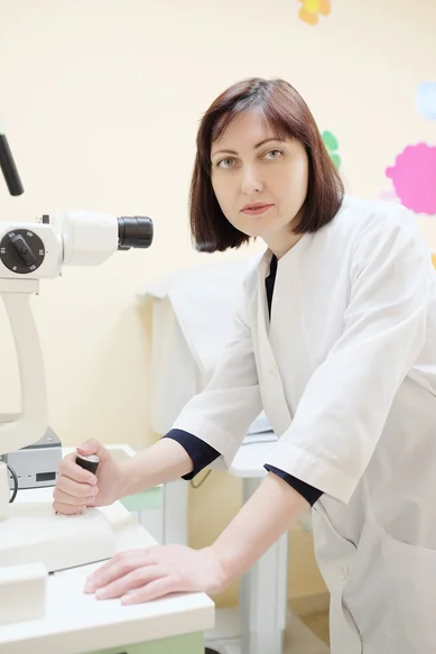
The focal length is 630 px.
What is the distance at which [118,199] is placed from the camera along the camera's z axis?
1851 mm

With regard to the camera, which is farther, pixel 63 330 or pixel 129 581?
pixel 63 330

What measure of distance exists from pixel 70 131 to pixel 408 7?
4.28 feet

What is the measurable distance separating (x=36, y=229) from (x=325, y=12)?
1717 mm

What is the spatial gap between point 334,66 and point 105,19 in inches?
30.4

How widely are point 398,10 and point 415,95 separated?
0.96 ft

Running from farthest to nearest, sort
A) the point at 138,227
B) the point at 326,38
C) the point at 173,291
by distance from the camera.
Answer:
the point at 326,38, the point at 173,291, the point at 138,227

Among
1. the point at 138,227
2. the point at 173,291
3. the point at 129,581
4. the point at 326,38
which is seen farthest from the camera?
the point at 326,38

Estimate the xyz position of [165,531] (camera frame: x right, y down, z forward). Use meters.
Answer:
(-0.15, 0.60, 1.86)

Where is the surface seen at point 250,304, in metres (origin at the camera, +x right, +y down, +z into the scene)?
(0.06, -0.04, 1.11)

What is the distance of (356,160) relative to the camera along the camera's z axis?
2171 mm

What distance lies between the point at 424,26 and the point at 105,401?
1.72 metres

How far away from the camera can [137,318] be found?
1.90m

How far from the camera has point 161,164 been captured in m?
1.90

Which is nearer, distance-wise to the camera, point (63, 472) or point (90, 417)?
point (63, 472)

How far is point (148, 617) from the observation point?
0.63 metres

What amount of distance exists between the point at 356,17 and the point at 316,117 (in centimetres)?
38

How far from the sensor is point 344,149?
7.06 feet

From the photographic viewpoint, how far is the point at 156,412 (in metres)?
1.85

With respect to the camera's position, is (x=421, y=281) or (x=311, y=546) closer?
(x=421, y=281)

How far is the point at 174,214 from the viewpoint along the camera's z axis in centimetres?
192

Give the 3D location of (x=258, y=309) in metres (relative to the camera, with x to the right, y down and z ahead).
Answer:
(0.07, -0.03, 1.07)

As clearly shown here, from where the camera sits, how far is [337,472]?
2.51ft
